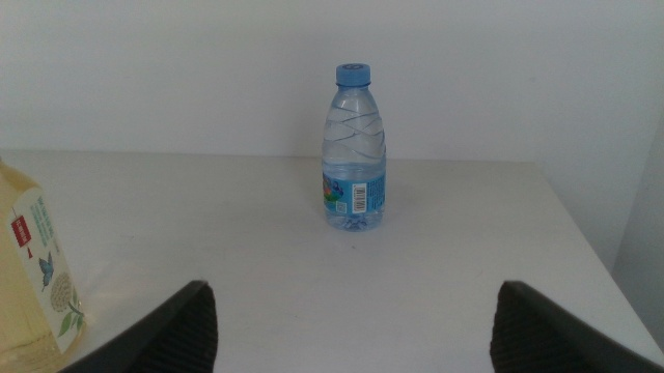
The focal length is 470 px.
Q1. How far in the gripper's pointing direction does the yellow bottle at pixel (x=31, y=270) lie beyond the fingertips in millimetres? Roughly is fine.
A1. 162

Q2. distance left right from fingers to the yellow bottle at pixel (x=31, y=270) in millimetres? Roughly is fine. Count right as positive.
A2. -199

